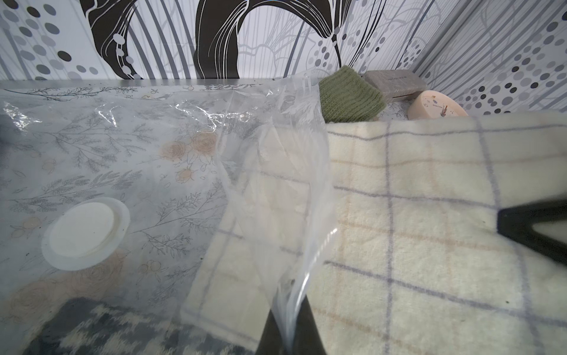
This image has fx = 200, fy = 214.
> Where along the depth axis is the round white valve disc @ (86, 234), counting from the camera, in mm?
The depth is 195 millimeters.
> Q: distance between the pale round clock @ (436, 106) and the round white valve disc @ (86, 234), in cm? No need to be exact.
It comes to 60 centimeters.
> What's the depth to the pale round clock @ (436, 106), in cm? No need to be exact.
Looks like 43 centimeters.
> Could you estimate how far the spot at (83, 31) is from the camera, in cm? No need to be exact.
Estimated at 26 centimeters.
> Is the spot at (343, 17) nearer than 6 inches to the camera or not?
No.
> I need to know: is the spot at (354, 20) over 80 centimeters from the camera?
No.
